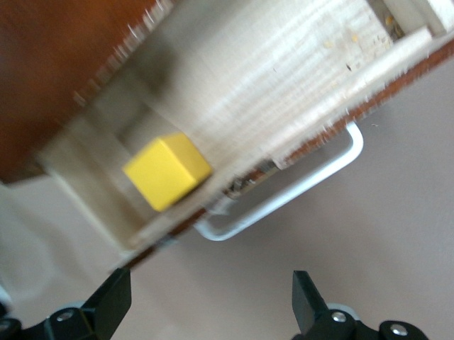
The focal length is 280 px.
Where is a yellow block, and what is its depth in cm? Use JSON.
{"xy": [169, 166], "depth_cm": 22.9}
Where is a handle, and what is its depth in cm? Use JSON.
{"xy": [296, 189], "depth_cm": 23.7}
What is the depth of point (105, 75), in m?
0.186
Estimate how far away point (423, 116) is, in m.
0.325
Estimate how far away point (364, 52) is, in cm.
21.3
